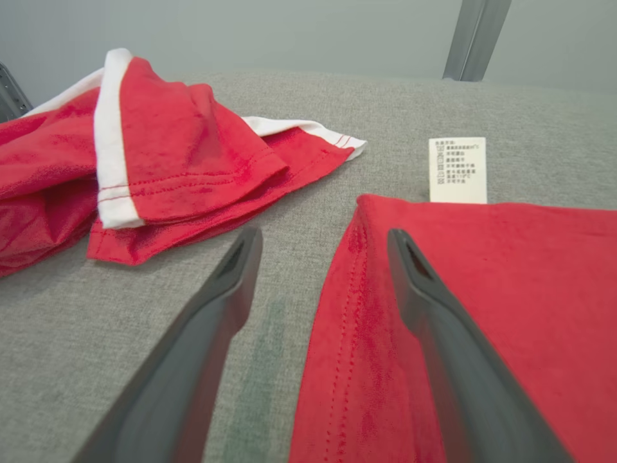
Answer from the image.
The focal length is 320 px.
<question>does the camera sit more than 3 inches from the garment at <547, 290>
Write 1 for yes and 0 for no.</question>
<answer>1</answer>
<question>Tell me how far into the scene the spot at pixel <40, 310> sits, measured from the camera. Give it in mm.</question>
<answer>137</answer>
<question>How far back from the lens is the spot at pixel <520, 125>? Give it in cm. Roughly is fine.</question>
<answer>21</answer>
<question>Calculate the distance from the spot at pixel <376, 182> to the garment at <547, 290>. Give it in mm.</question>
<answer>94</answer>
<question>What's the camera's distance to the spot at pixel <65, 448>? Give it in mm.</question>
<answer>105</answer>
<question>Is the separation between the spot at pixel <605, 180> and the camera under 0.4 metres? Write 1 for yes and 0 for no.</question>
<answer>1</answer>
